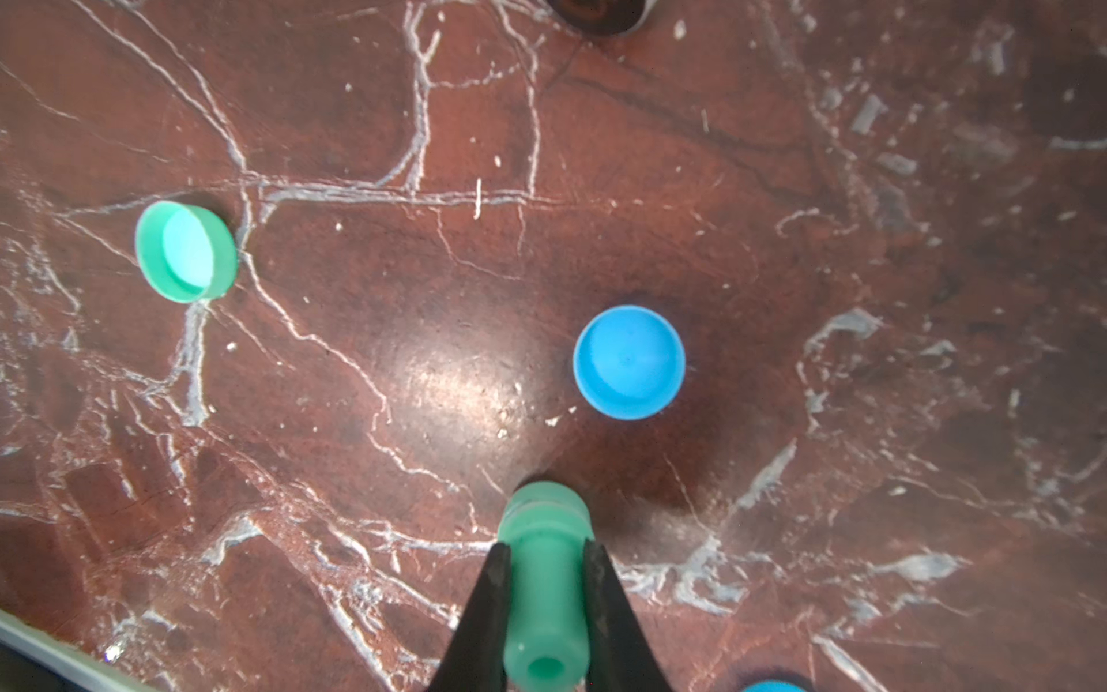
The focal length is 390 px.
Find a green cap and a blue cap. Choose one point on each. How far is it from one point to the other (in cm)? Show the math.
Green cap: at (186, 251), depth ~ 11.7 cm
Blue cap: at (628, 354), depth ~ 10.1 cm
Offset across the image ~ 13.3 cm
Depth offset = 11.7 - 10.1 = 1.6 cm
Distance = sqrt(offset across the image**2 + depth offset**2) = sqrt(13.3**2 + 1.6**2) = 13.4 cm
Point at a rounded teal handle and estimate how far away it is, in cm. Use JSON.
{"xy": [548, 522], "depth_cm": 9.3}
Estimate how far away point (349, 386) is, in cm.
11.9
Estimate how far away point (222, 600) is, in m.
0.146
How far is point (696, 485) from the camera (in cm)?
10.7
